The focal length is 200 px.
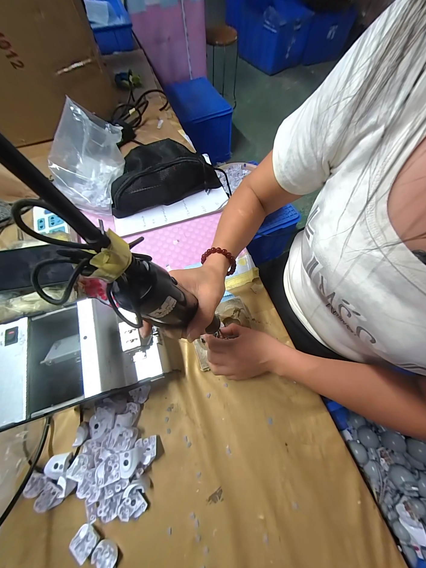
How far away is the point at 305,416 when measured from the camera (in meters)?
0.345

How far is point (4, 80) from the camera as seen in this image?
0.585 m

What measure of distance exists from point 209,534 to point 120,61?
1.716m

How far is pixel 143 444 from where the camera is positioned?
322 millimetres

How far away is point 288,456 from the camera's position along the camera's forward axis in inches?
12.72

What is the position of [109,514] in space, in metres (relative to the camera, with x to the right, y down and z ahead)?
(-0.151, 0.336, 0.290)

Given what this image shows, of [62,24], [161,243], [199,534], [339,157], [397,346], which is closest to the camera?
[397,346]

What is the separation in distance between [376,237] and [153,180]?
0.460 meters

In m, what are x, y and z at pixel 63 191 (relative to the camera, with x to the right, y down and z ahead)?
(-0.416, -0.258, 0.552)

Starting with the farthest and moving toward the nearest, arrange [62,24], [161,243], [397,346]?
[62,24], [161,243], [397,346]

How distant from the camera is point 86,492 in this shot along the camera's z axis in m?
0.295

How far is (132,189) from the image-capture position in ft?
1.550

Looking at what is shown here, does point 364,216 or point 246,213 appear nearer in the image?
point 364,216

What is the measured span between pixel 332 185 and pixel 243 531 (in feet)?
1.564

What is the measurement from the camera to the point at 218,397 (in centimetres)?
35.2

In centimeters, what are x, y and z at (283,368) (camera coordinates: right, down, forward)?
(10.4, 12.5, 29.6)

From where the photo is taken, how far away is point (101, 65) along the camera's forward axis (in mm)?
624

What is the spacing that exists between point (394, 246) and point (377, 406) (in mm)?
212

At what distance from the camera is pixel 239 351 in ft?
0.991

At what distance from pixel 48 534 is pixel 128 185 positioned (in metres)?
0.633

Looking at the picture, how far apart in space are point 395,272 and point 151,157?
1.807 feet

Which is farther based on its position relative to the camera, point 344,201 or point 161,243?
point 161,243

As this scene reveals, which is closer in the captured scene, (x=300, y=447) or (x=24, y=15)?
(x=300, y=447)
